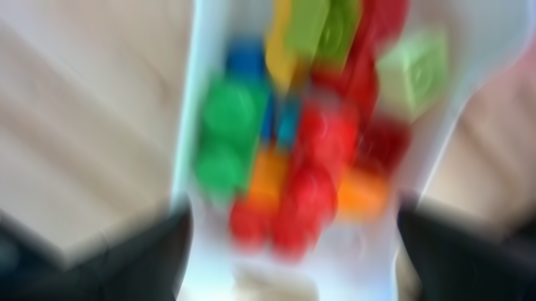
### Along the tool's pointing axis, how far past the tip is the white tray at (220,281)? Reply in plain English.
Along the tool axis, the white tray at (220,281) sits beyond the tool tip by 55 mm.

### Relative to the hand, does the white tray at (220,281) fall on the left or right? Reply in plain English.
In this image, the white tray at (220,281) sits on the gripper's left.

